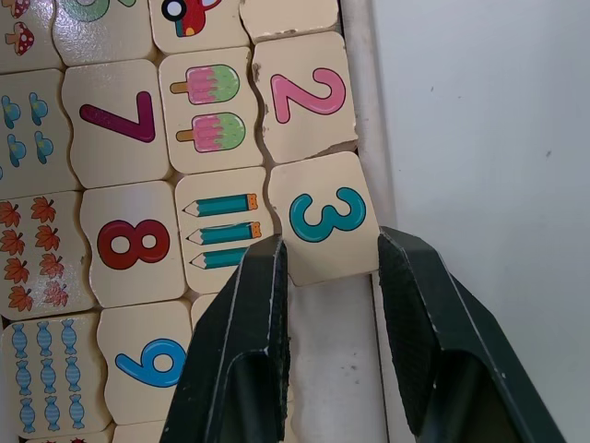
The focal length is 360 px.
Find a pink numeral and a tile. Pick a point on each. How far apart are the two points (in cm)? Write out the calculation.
Pink numeral: pixel (286, 91), depth ≈ 10.8 cm
Tile: pixel (127, 221), depth ≈ 10.8 cm
Gap in the image plane ≈ 6.1 cm
Depth gap = 10.8 - 10.8 = 0.0 cm
Straight-line distance = √(gap in the image plane² + depth gap²) = √(6.1² + 0.0²) = 6.1 cm
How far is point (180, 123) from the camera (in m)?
0.11
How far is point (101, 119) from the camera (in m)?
0.11
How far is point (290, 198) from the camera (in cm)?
10.4
